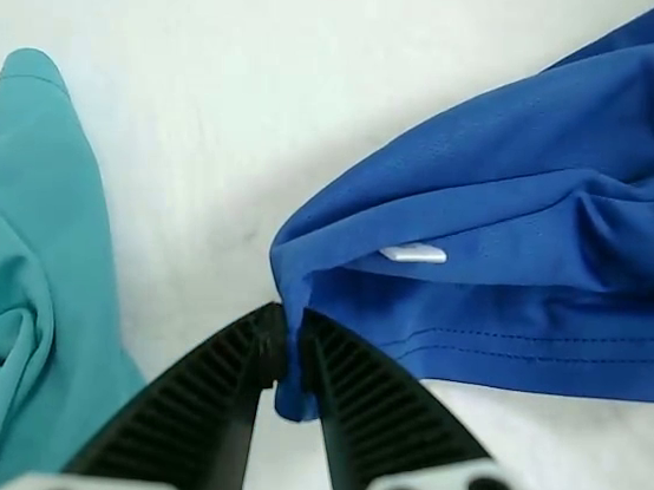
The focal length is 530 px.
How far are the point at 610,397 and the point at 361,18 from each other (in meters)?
0.161

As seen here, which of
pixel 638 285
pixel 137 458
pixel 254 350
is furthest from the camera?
pixel 638 285

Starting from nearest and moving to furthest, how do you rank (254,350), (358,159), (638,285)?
(254,350) < (638,285) < (358,159)

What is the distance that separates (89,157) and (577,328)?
19.0 cm

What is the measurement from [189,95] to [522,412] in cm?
17.7

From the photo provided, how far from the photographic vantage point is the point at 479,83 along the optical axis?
0.652ft

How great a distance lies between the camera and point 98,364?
177 millimetres

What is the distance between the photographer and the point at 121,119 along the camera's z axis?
22.9 cm

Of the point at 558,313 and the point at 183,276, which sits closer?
the point at 558,313

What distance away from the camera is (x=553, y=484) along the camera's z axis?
0.576 ft

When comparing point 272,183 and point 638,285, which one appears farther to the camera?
point 272,183

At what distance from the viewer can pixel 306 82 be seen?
0.213 metres

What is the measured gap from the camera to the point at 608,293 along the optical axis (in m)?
0.163

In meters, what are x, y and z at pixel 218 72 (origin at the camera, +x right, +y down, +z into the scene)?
(-0.045, -0.072, 0.222)

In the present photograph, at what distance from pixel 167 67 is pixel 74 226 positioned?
0.260 ft

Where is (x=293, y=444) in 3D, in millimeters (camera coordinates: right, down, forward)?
(-12, 72, 194)

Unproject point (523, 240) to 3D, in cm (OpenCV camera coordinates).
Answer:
(5.7, -0.1, 15.7)

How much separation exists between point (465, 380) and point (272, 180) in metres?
0.103

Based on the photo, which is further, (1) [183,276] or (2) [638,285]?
(1) [183,276]

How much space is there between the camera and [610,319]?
0.527ft

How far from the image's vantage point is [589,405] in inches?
6.95

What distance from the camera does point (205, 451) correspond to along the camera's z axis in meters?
0.087

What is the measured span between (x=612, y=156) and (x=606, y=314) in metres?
0.048
